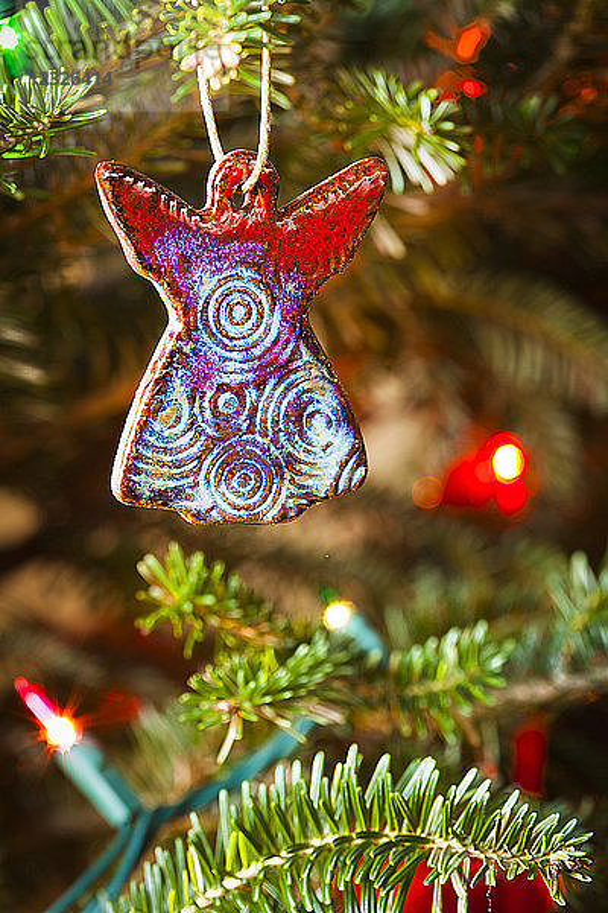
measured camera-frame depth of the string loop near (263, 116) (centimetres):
28.5
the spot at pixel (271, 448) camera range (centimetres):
30.4
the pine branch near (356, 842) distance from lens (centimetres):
26.0
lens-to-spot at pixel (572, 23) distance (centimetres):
34.2
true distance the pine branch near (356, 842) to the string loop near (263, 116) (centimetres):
14.7
